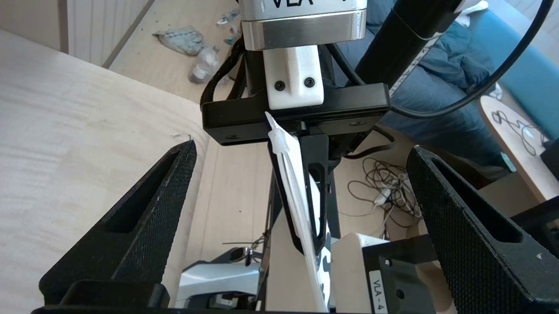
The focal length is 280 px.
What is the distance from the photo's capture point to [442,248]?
93 mm

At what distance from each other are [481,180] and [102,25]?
2299mm

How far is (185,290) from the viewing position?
768 millimetres

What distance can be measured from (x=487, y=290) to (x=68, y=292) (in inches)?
3.95

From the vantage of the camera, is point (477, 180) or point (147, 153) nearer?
point (147, 153)

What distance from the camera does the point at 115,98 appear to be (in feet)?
1.07

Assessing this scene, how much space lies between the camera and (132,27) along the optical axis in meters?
1.49

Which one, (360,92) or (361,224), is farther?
(361,224)

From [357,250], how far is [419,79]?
1515 mm

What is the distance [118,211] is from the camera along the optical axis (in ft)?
0.28

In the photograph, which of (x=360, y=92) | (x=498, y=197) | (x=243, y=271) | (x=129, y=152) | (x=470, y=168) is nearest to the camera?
(x=360, y=92)

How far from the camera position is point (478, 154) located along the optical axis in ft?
5.66

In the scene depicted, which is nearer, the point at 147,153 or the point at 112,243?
the point at 112,243

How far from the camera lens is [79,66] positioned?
0.33 meters

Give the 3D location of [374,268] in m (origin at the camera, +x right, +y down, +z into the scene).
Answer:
(0.083, 0.094, 0.253)

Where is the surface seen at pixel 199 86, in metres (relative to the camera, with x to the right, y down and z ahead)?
(-0.439, -0.415, 1.525)

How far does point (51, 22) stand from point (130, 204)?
339 millimetres

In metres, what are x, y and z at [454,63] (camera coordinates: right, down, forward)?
(1.112, -0.640, 1.801)

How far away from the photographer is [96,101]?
31.2cm

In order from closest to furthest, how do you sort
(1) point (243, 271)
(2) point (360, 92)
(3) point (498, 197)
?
1. (2) point (360, 92)
2. (1) point (243, 271)
3. (3) point (498, 197)

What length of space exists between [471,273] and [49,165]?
316 millimetres

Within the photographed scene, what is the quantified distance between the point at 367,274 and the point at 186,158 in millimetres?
208

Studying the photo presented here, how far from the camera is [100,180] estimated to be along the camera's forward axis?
0.876ft
